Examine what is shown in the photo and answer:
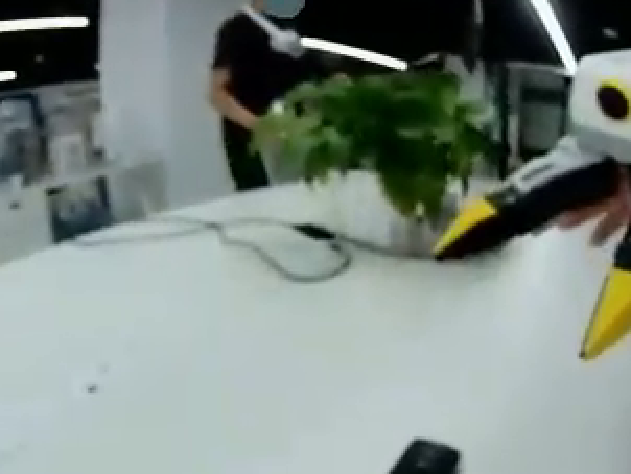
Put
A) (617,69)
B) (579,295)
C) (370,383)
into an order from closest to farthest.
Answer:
(617,69)
(370,383)
(579,295)

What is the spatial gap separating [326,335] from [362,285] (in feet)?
0.487

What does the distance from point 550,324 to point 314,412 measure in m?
0.306

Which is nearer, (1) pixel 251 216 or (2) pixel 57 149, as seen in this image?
(1) pixel 251 216

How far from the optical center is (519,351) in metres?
0.397

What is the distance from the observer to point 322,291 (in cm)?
55.8

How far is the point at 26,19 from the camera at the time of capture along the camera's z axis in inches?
123.46

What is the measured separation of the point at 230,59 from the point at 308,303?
1.238m

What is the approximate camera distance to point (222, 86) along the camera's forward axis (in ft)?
4.913

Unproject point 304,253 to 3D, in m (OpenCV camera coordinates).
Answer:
(-0.018, 0.027, 0.710)

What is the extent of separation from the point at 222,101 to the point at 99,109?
2.702m

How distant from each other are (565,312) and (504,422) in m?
0.254

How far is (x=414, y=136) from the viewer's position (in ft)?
1.989

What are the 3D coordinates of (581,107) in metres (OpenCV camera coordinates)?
(0.161, -0.086, 0.229)

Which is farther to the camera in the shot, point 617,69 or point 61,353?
point 61,353

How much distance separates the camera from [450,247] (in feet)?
0.853

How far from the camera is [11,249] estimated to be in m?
2.057

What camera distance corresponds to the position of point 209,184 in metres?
3.193

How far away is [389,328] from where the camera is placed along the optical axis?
1.493 ft

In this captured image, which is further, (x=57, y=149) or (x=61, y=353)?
(x=57, y=149)

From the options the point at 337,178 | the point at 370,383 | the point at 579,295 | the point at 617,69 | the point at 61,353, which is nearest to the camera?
the point at 617,69

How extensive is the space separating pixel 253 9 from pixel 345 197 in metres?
1.100

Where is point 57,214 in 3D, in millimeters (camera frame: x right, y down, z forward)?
(-1896, -237, 2872)
